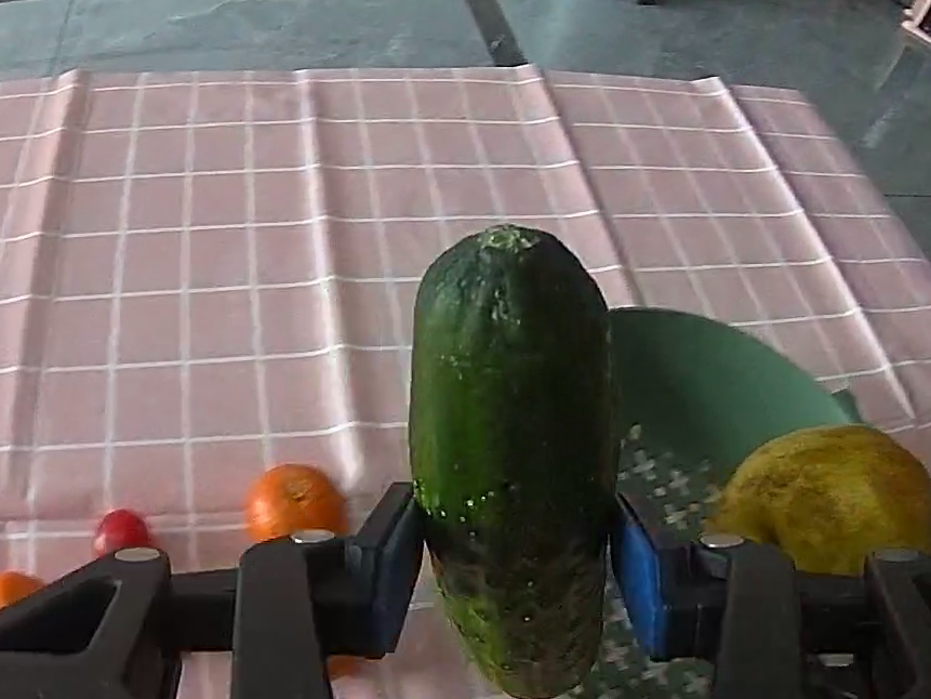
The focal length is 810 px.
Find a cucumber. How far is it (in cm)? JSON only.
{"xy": [508, 433], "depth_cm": 11.1}
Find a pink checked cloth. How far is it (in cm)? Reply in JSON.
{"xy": [90, 262], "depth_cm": 40.0}
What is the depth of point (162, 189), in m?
0.445
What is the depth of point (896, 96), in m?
1.655
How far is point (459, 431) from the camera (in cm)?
11.3
